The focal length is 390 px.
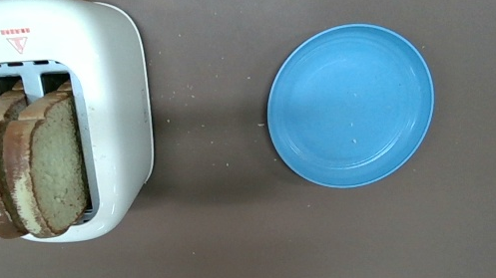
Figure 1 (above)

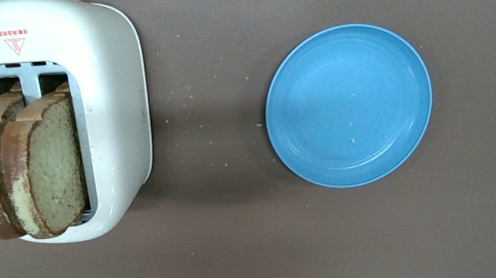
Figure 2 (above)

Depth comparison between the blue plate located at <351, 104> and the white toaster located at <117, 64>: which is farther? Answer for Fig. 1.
The blue plate
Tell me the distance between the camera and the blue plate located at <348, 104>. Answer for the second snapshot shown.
47.8 cm
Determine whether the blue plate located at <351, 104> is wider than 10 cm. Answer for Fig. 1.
Yes
